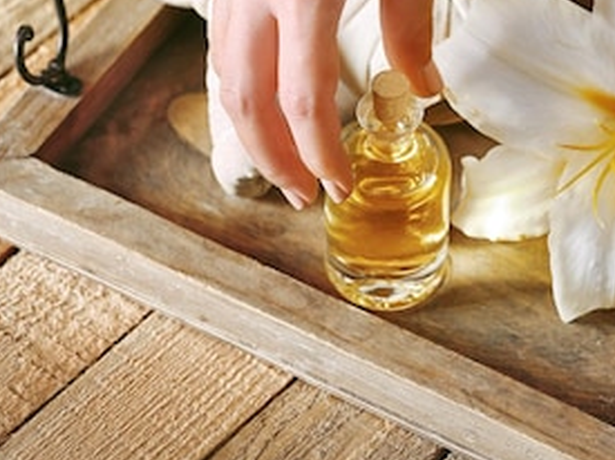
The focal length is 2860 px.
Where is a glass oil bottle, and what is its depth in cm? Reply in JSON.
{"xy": [390, 204], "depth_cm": 103.4}
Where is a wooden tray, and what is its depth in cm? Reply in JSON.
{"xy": [495, 302], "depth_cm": 106.0}
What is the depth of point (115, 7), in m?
1.131
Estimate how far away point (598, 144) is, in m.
1.050
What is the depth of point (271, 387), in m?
1.052
